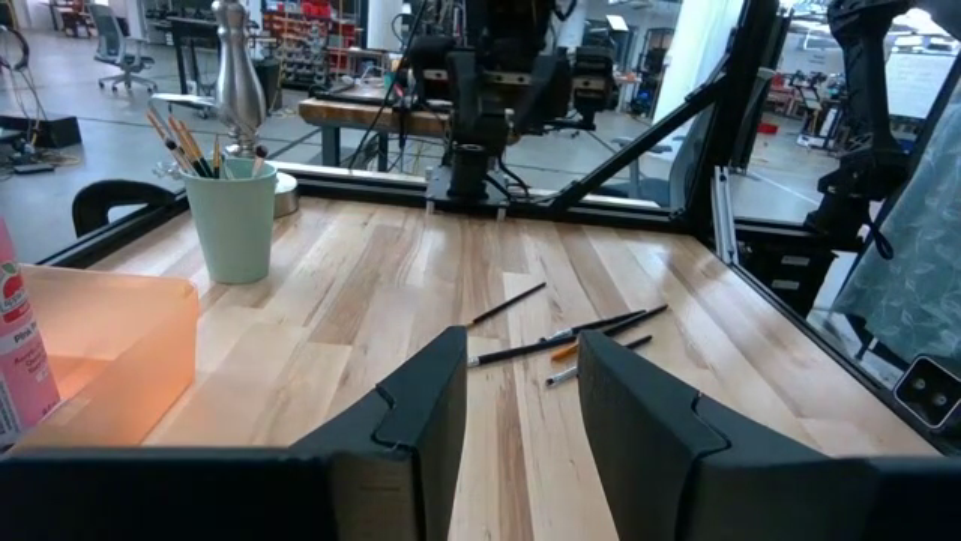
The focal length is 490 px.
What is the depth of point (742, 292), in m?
0.600
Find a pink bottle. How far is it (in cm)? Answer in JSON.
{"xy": [27, 385], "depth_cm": 26.0}
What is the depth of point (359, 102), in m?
1.986
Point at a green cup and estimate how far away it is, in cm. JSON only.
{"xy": [231, 202], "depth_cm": 43.4}
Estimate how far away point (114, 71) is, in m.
4.693
